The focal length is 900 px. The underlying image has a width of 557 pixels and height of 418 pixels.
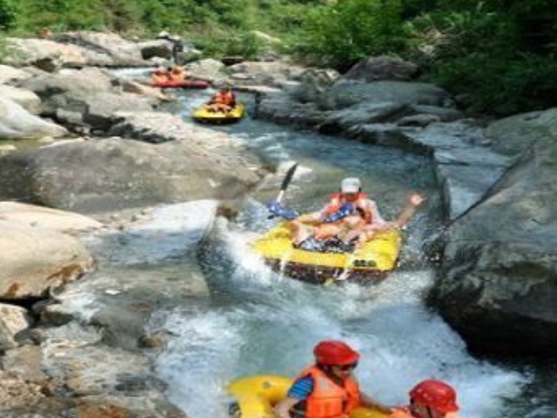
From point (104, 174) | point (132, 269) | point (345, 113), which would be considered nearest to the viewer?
point (132, 269)

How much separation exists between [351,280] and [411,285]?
1.71 ft

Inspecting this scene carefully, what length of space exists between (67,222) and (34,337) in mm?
2596

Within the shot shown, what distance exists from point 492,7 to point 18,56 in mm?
11382

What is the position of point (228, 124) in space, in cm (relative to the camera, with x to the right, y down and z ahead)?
(-91, -153, 1626)

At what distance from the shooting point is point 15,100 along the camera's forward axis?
15426mm

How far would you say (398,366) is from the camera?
254 inches

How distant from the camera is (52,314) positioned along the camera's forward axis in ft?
21.4

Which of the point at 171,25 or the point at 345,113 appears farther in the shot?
the point at 171,25

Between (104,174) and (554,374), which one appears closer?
(554,374)

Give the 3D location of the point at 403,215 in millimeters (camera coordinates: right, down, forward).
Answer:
(1269, 66, 9046)

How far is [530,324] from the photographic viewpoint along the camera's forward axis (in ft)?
20.8

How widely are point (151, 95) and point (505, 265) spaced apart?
14033 mm

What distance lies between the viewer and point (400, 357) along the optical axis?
6.60 metres

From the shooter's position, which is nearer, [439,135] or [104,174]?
[104,174]

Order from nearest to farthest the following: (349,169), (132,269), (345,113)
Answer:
(132,269) < (349,169) < (345,113)

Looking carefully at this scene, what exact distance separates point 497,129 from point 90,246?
20.8 feet

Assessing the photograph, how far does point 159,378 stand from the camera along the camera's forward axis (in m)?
5.84

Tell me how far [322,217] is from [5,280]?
3278mm

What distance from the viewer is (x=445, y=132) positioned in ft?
43.4

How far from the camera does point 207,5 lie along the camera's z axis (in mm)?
39572

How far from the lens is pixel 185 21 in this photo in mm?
38458

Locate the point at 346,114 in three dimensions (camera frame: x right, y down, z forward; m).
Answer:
(1.17, -1.62, 15.35)
